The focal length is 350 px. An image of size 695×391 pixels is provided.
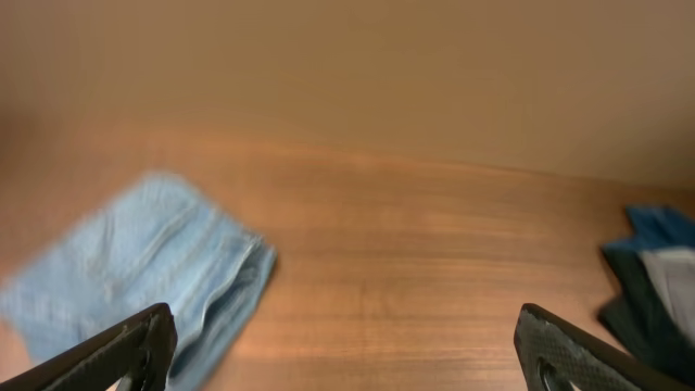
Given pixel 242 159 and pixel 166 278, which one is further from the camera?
pixel 242 159

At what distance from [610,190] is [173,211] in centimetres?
86.9

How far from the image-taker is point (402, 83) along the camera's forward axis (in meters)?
0.567

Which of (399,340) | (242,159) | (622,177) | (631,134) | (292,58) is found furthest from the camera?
(622,177)

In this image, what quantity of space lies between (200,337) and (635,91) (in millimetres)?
772

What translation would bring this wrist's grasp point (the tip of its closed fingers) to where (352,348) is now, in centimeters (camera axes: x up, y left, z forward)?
(-15.5, -0.6, 34.3)

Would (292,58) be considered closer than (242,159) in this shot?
Yes

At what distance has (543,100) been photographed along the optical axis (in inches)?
24.02

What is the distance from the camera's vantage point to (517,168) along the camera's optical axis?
749 mm

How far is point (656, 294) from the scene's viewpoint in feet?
1.877

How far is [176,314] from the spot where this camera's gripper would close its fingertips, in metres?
0.343

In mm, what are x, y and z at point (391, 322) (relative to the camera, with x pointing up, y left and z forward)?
(-168, -57, 471)

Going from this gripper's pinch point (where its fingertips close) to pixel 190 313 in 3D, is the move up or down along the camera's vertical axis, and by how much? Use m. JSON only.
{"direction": "down", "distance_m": 0.090}

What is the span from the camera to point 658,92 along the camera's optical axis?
2.005 ft

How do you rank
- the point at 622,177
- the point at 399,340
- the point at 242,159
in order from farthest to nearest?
1. the point at 622,177
2. the point at 242,159
3. the point at 399,340

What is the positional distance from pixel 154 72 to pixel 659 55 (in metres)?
0.784

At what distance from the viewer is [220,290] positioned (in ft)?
1.282

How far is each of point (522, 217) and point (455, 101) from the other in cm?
25.4

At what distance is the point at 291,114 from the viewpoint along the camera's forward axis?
602 millimetres

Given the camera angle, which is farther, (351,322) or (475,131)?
(475,131)

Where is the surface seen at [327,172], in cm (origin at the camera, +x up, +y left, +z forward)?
(4.3, 3.7, 62.0)

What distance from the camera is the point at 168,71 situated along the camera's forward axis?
52.5cm

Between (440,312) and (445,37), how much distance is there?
395mm

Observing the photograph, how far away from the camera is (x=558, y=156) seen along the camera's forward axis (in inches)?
28.75

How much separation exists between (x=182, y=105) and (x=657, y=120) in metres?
0.863

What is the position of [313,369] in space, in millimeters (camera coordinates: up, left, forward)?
(-203, 41, 412)

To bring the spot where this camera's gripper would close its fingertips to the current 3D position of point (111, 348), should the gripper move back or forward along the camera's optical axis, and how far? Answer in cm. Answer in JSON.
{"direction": "back", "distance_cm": 2.5}
